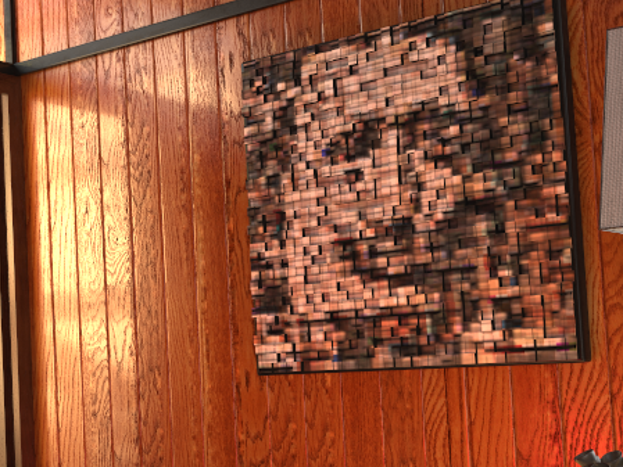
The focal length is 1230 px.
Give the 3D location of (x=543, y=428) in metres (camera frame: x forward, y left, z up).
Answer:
(2.96, -0.54, -0.46)

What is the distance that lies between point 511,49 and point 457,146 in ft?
0.84

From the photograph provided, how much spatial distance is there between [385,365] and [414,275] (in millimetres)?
240

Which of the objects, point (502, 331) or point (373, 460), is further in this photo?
point (373, 460)

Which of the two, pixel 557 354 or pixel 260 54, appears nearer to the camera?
pixel 557 354

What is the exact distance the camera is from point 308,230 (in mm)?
3289

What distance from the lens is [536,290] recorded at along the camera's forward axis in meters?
2.92

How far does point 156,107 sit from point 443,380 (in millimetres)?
1230

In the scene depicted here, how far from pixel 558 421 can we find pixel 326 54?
1107mm

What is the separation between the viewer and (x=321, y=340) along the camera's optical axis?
3.23 metres

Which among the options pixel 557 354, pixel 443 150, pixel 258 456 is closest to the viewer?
pixel 557 354

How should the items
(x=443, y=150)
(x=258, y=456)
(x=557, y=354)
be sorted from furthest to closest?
(x=258, y=456) → (x=443, y=150) → (x=557, y=354)

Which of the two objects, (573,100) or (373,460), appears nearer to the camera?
(573,100)

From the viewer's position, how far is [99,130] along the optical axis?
3809 mm

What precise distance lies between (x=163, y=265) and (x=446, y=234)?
964mm

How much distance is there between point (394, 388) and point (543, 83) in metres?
0.84

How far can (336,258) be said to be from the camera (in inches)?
126

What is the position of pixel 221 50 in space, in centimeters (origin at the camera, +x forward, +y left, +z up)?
(356, 26, 53)

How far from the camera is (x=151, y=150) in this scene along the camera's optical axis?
12.1ft

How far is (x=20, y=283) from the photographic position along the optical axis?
12.8 ft

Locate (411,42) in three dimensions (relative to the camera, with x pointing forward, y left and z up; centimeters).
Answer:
(314, -24, 48)

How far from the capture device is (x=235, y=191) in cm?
350

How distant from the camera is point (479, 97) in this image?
3029mm
